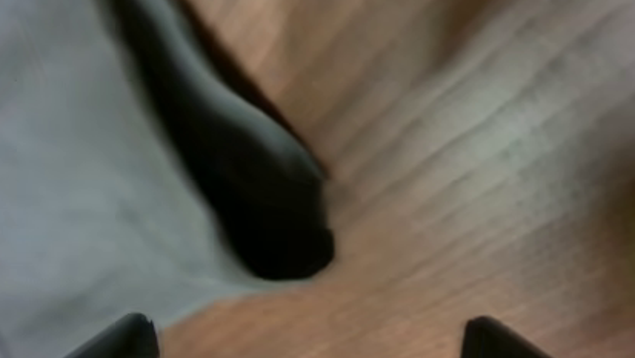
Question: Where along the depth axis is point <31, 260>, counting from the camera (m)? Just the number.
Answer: 0.209

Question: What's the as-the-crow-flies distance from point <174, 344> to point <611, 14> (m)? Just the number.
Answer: 0.210

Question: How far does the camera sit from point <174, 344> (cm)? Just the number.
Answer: 22.9

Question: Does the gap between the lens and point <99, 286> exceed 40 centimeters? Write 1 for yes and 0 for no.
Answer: 0

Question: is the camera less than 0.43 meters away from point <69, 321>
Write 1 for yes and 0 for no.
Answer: 1

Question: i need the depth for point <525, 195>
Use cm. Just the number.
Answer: 13.8

